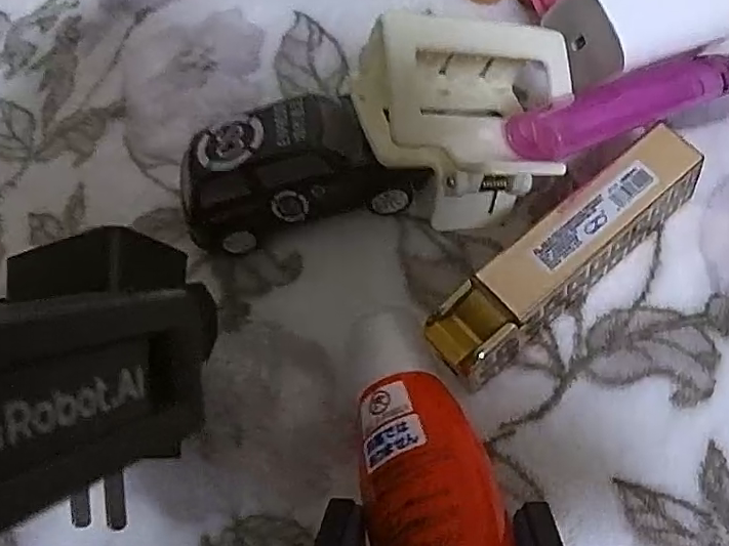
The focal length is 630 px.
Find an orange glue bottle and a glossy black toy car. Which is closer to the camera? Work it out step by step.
Orange glue bottle: at (433, 506), depth: about 10.7 cm
Glossy black toy car: at (296, 159), depth: about 14.8 cm
Depths: 10.7 < 14.8
Answer: orange glue bottle
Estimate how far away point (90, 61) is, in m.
0.214
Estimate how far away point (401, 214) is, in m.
0.165
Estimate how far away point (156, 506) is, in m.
0.150
